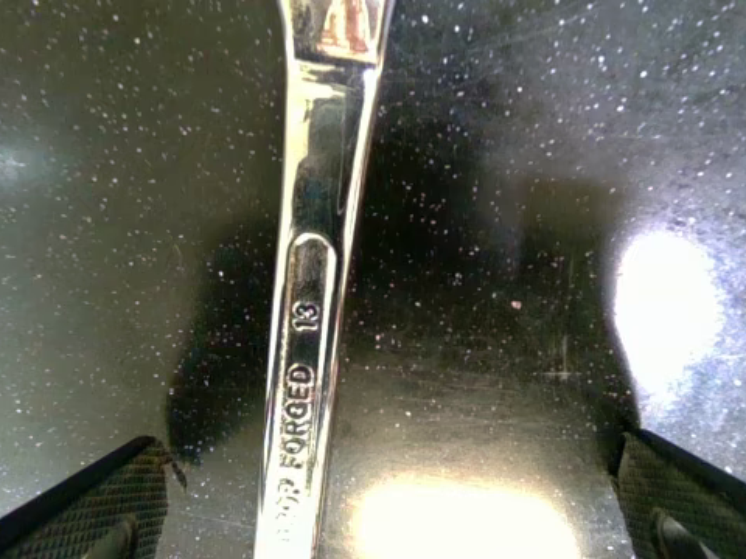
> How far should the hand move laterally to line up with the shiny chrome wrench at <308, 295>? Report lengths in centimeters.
Left by 1.3 centimeters.
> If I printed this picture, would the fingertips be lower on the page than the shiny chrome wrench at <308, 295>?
Yes.
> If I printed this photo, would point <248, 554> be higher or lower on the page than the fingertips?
Lower.
